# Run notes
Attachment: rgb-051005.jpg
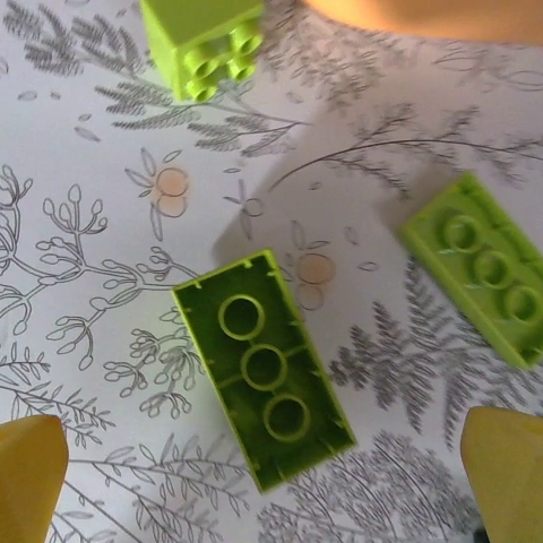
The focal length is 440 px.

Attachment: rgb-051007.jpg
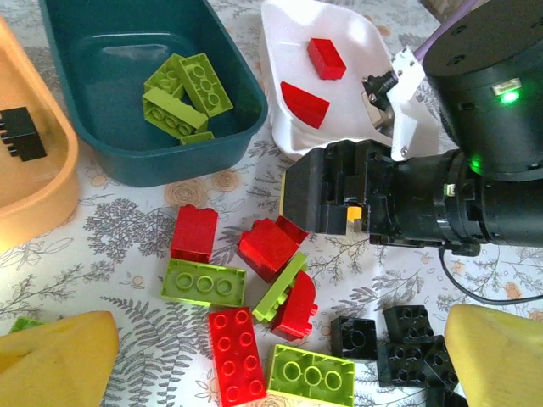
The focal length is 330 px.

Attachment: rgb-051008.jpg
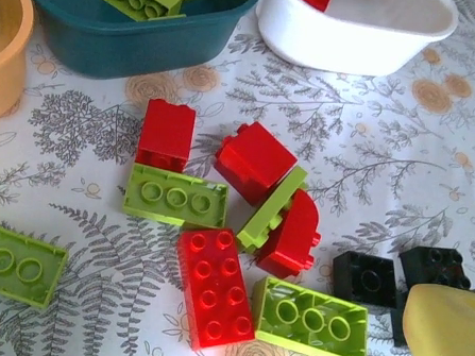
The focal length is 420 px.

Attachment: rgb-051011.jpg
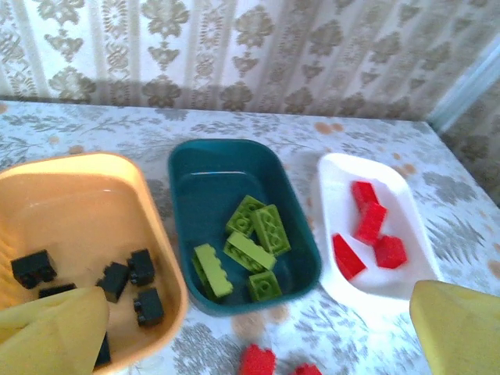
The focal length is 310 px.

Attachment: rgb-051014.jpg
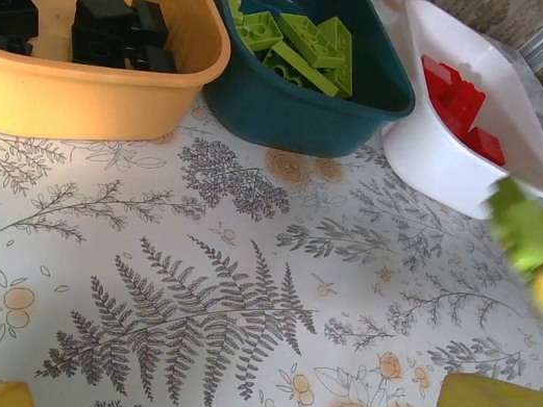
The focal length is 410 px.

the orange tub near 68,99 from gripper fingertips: 6.6 inches
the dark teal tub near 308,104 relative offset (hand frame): 2.0 inches to the right; 1.7 inches up; 8.3 inches forward
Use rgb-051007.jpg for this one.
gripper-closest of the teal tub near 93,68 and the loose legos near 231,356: the loose legos
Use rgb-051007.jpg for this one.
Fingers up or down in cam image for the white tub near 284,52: up
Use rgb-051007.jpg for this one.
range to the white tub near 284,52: 18.2 inches
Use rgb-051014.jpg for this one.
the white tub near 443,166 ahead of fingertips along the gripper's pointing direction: 10.3 inches
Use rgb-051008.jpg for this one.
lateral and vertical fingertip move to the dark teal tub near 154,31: 0.9 inches to the left; 1.2 inches up
